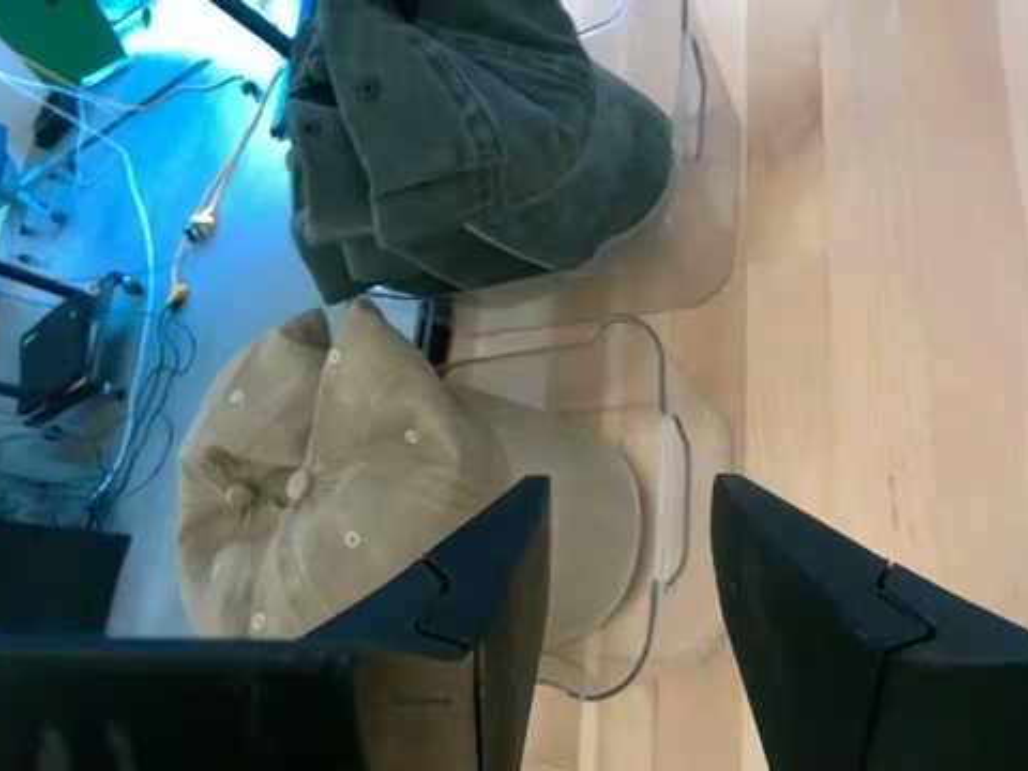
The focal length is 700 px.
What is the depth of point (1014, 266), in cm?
33.4
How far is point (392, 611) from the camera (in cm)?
6.6
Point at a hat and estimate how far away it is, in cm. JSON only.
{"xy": [305, 527], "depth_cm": 34.8}
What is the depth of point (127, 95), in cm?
395.8
